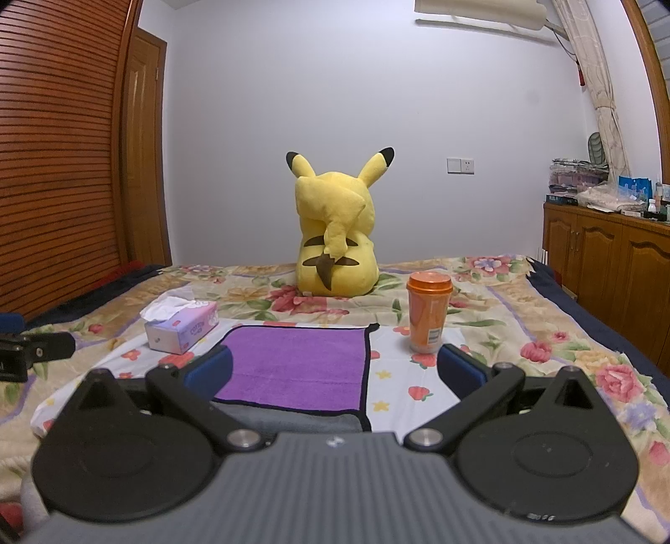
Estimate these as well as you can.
Is the yellow plush toy a place that the tissue box near (x=173, y=335) reaches by moving closer to the camera or farther from the camera? Farther
If the orange cup were pushed to the yellow plush toy, would it move closer to the viewer or farther from the viewer? Farther
Which side of the image would the tissue box near (x=173, y=335) move toward on its way to the orange cup, the left or the right? Right
Seen from the wrist camera, is moving the yellow plush toy toward the tissue box near (x=173, y=335) a move to the right or to the left? Left
